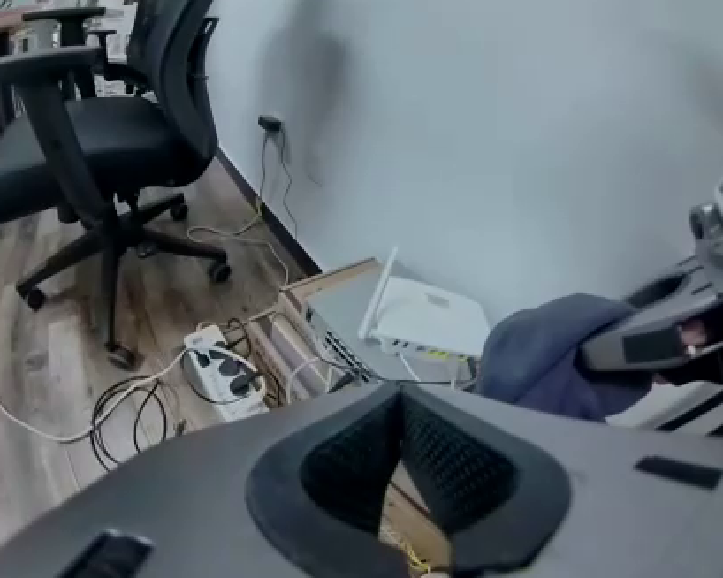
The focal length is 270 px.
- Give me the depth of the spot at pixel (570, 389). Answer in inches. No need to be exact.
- around 5 in
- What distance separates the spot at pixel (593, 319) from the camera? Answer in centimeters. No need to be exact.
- around 13 cm
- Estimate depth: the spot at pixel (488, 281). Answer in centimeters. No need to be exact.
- around 45 cm
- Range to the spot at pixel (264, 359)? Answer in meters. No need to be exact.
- around 0.51 m
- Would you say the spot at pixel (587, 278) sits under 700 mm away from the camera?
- yes
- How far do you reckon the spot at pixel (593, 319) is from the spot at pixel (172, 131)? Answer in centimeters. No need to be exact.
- around 66 cm
